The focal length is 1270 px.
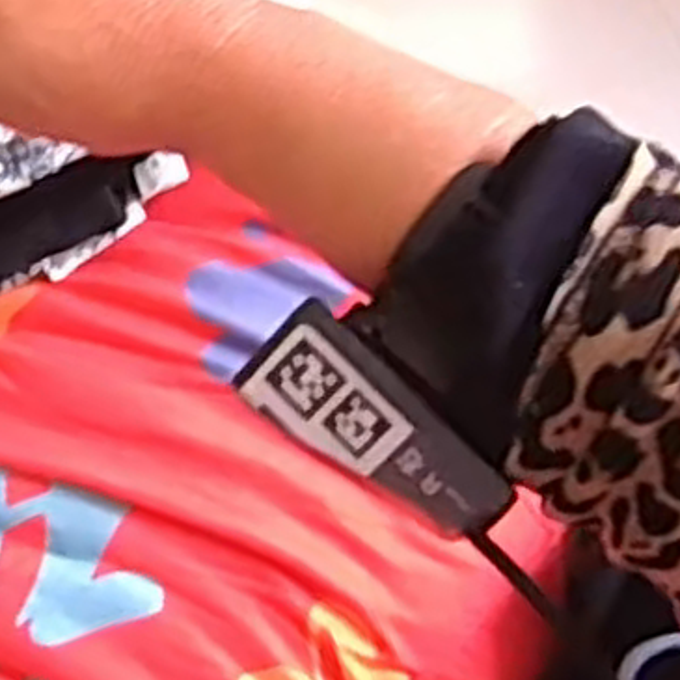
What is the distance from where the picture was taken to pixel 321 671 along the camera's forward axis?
1.659 ft

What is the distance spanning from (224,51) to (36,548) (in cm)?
25.9

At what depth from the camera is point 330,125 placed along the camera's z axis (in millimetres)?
307

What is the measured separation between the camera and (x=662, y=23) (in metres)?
1.110

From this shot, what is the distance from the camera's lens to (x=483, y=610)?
527 millimetres

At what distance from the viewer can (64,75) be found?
316 millimetres

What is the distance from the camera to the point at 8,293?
1.741ft

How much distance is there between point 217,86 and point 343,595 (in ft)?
0.843

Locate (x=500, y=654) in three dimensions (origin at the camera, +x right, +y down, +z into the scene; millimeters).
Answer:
(61, 122, 529)

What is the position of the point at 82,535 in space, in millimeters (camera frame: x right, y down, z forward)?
(-102, 77, 504)

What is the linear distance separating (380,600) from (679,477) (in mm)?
240

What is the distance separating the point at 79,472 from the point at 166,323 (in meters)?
0.070

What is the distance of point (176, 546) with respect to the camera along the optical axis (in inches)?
19.99

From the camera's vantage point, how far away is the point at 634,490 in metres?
0.303

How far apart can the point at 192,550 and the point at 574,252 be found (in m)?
0.266

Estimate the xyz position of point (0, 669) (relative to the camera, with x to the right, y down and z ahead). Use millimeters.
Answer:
(-129, 125, 487)

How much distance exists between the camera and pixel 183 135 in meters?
0.319

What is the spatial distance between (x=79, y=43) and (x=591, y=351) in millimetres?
146
